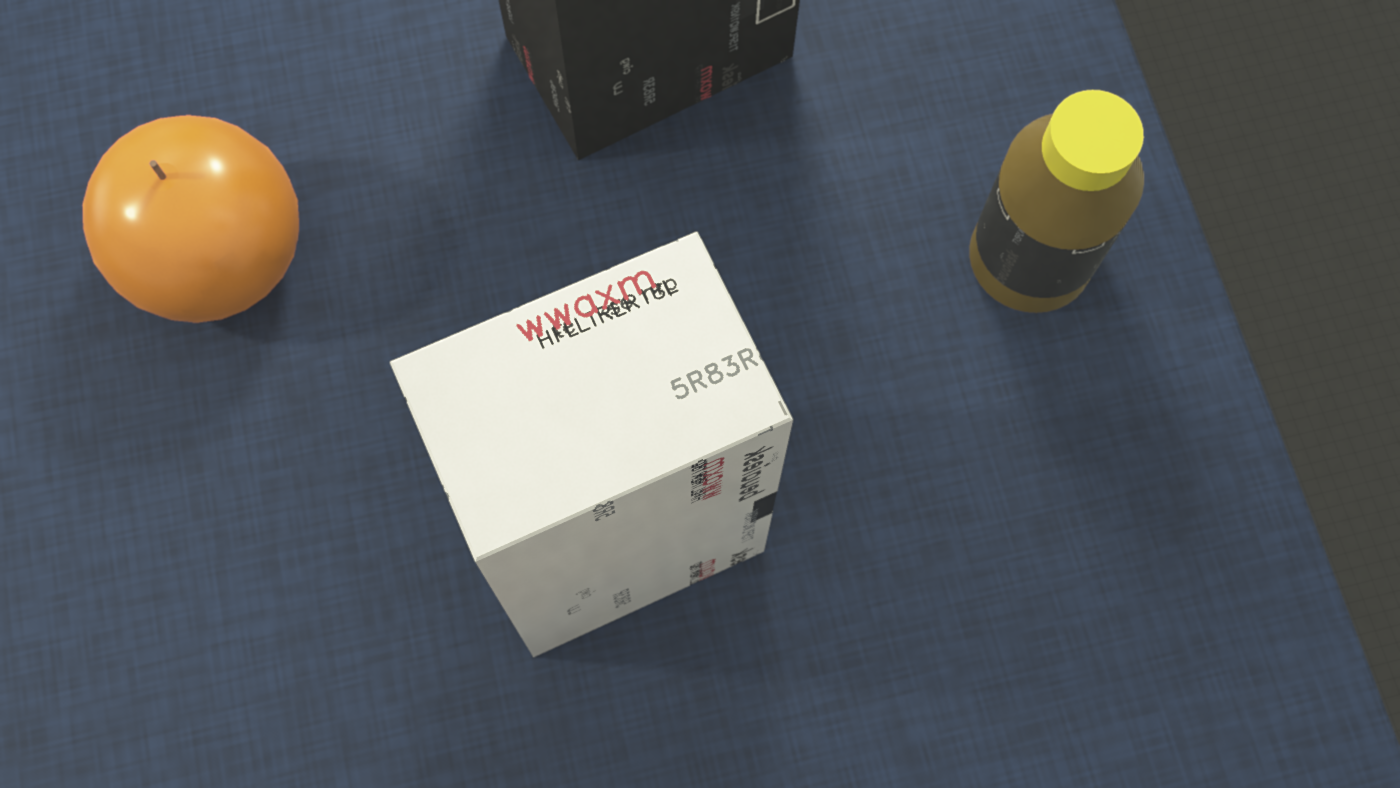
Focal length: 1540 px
<question>distance from camera to point x=166, y=660, in mm? Answer in JSON.</question>
<answer>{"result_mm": 540}</answer>
<question>Using depth, how far is the bottle near x=1059, y=202 from the box near x=604, y=441, in mm? Answer in JSON.</question>
<answer>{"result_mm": 197}</answer>
<question>Where along the depth axis is the bottle near x=1059, y=202, counting from the camera, in mm? Answer in JSON.</question>
<answer>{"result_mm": 511}</answer>
